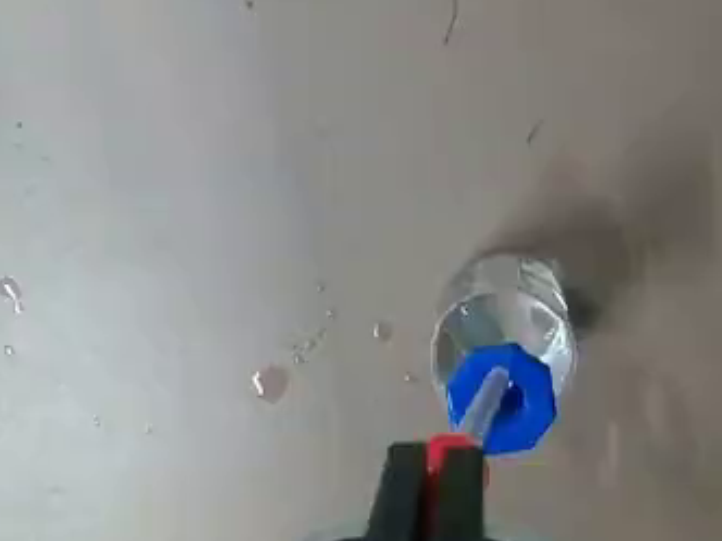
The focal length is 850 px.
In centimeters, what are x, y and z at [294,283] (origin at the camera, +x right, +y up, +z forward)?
(-2.8, -0.5, 38.5)

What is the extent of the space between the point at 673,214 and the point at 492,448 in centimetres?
14.5

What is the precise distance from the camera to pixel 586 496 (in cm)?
38.9

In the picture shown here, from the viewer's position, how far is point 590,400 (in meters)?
0.378

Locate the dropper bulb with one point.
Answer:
[444,444]

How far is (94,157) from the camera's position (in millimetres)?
385

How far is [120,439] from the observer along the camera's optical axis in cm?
41.7

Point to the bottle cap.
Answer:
(509,398)

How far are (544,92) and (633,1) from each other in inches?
2.10

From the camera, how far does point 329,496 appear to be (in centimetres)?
40.8

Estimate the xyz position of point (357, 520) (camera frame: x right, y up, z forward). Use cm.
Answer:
(0.0, -11.6, 40.9)

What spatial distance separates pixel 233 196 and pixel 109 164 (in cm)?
5.6

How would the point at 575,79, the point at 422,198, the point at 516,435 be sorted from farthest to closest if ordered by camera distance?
the point at 422,198 → the point at 575,79 → the point at 516,435

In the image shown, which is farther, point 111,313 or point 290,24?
point 111,313

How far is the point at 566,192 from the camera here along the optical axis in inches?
14.03

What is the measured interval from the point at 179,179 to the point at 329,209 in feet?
0.220

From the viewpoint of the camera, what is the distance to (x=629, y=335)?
14.47 inches

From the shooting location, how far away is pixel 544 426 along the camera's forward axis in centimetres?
27.2

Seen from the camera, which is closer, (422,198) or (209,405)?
(422,198)
